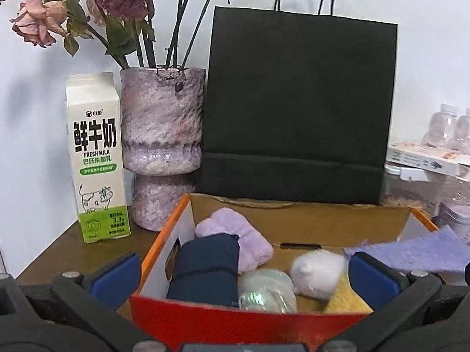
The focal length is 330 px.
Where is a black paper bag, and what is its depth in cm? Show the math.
Location: (299, 101)
Edge pixels: (204, 99), (390, 117)
Apparent size = sqrt((390 - 204)^2 + (117 - 99)^2) = 187 px
Physical size ≈ 25.1 cm
Distance = focal length * physical size / apparent size = 330 * 25.1 / 187 = 44.3 cm
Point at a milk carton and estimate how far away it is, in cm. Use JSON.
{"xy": [90, 95], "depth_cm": 38.3}
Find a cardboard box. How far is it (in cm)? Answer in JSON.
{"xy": [296, 229], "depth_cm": 44.6}
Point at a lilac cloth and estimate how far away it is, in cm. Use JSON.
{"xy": [255, 249], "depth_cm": 37.3}
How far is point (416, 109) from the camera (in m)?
0.516
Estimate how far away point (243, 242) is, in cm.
37.8
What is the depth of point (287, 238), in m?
0.451
